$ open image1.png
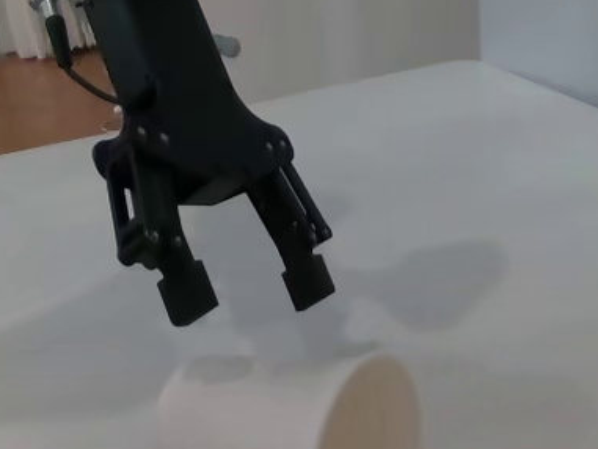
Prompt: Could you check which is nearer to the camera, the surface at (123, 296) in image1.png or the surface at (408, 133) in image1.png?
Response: The surface at (123, 296) in image1.png is nearer the lens.

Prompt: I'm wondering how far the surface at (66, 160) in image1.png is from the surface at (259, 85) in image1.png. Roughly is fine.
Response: Just about 127 cm.

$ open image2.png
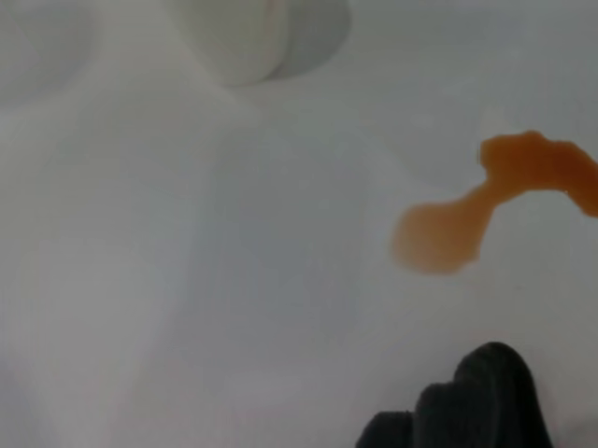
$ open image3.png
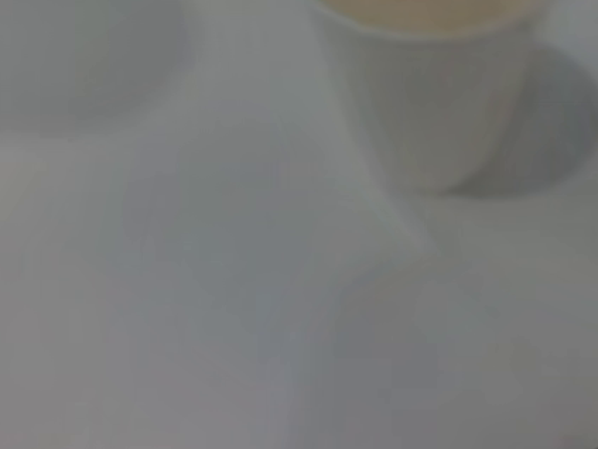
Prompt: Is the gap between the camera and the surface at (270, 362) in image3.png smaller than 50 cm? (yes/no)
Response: Yes

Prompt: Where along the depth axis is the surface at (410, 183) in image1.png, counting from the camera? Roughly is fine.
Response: Estimated at 65 cm.

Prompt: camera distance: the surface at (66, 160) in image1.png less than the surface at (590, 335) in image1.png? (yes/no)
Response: No

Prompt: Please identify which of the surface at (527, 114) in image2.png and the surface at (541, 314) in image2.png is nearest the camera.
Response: The surface at (541, 314) in image2.png, I think.

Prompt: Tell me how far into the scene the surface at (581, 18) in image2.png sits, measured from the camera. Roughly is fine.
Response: 29 cm, roughly.

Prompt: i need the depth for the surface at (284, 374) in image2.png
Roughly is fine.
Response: It's roughly 23 cm from the lens.

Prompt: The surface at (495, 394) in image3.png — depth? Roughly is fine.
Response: Its depth is about 24 cm.

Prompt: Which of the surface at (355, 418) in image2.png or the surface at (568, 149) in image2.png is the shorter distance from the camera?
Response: The closer one is the surface at (355, 418) in image2.png.

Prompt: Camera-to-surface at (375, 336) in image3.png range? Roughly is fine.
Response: The surface at (375, 336) in image3.png sits about 26 cm away.

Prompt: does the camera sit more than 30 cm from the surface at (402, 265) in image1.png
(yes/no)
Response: Yes

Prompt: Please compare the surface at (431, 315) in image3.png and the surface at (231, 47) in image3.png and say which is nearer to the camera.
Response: The closer one is the surface at (431, 315) in image3.png.

